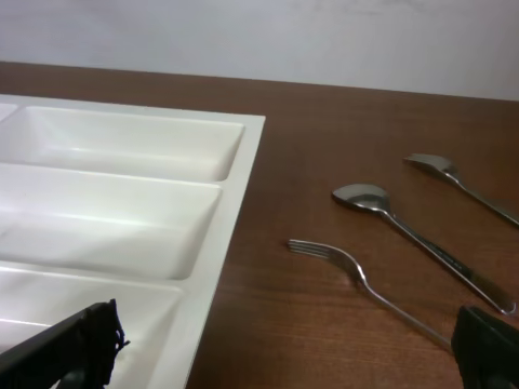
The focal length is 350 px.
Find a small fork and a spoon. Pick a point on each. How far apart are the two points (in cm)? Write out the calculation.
Small fork: pixel (337, 257), depth ≈ 30.4 cm
Spoon: pixel (362, 196), depth ≈ 35.4 cm
Gap in the image plane ≈ 6.2 cm
Depth gap = 35.4 − 30.4 = 5.0 cm
Distance = √(gap in the image plane² + depth gap²) = √(6.2² + 5.0²) = 8.0 cm
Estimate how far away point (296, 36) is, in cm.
54.6
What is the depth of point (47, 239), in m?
0.306
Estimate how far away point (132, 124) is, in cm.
37.6
